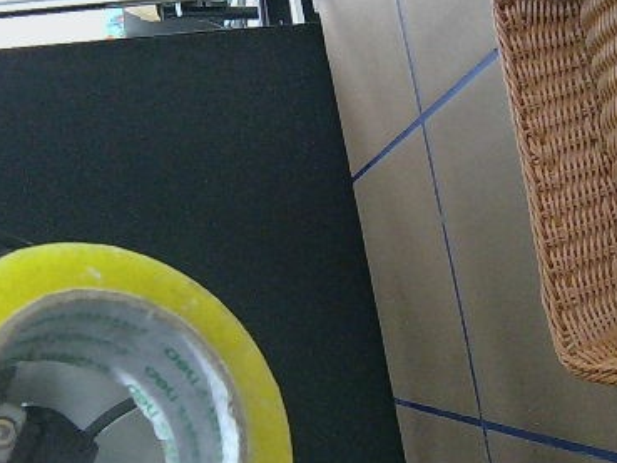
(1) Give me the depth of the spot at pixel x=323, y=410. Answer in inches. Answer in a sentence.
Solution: Along the camera's viewing axis, the spot at pixel x=323, y=410 is 53.3in out.
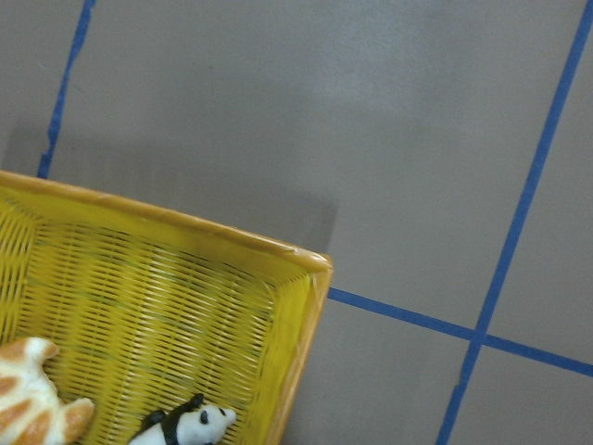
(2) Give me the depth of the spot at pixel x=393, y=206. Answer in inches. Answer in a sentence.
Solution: Along the camera's viewing axis, the spot at pixel x=393, y=206 is 14.2in out.
